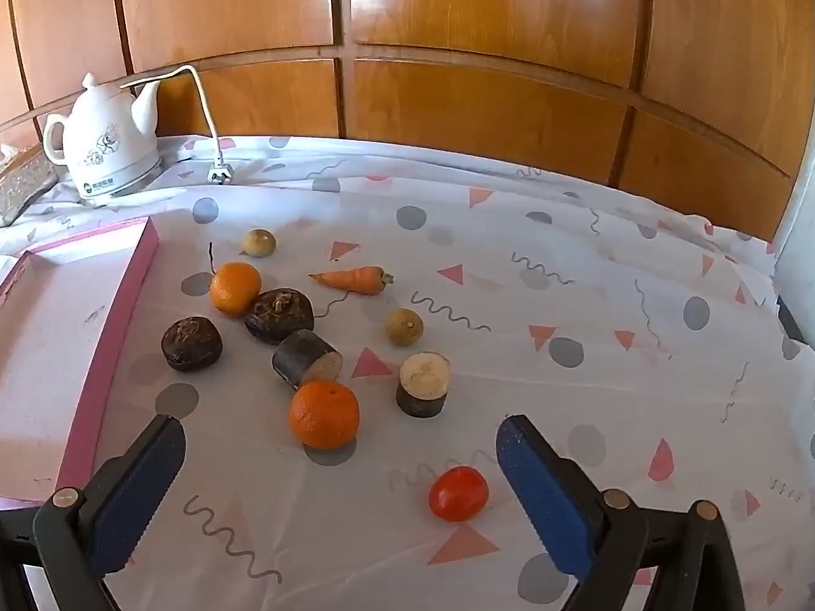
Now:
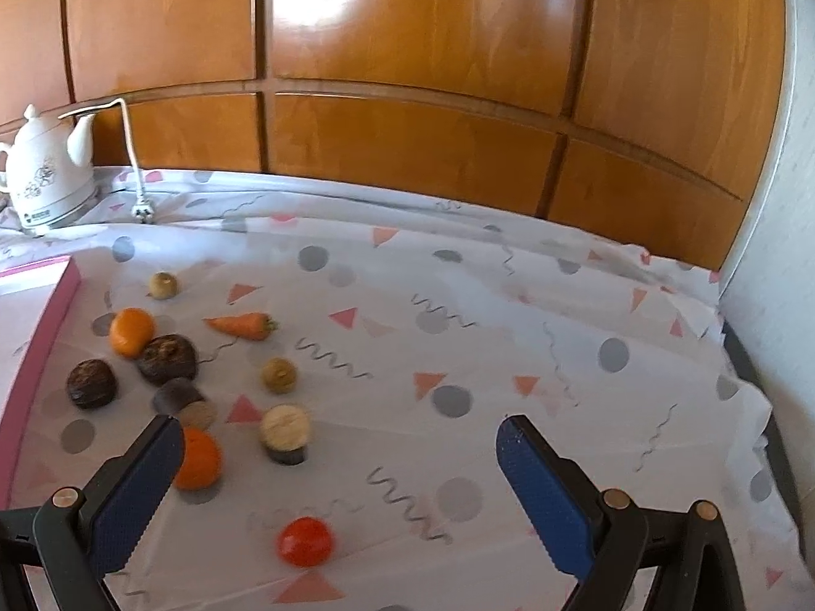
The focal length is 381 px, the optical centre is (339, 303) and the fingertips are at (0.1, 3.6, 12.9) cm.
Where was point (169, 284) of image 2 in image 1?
[267, 240]
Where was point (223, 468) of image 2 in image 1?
[359, 423]
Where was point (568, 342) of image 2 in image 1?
[656, 299]
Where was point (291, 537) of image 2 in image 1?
[444, 491]
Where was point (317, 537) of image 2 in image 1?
[473, 487]
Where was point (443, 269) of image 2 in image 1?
[538, 229]
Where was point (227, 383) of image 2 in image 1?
[347, 337]
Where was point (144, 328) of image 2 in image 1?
[251, 281]
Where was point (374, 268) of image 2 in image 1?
[472, 228]
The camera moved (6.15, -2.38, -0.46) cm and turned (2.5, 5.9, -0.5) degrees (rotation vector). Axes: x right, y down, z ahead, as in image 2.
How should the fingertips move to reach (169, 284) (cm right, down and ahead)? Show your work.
Same point in image 1: (267, 240)
Lens distortion: too large to triangulate
Estimated depth ≈ 33.1 cm
Right of the camera ≈ -15.9 cm
Down from the camera ≈ -1.8 cm
From the fingertips = (right, down, depth) − fingertips = (-15.9, -1.8, 33.1) − (0.1, 3.6, 12.9) = (-16.0, -5.4, 20.2) cm
If I closed now, would that point be between the fingertips? no
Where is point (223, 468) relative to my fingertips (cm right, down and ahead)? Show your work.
Same point in image 1: (359, 423)
Lens distortion: too large to triangulate
Estimated depth ≈ 21.9 cm
Right of the camera ≈ -7.4 cm
Down from the camera ≈ 10.5 cm
From the fingertips = (right, down, depth) − fingertips = (-7.4, 10.5, 21.9) − (0.1, 3.6, 12.9) = (-7.5, 6.9, 9.0) cm
If I closed now, would that point be between the fingertips? no
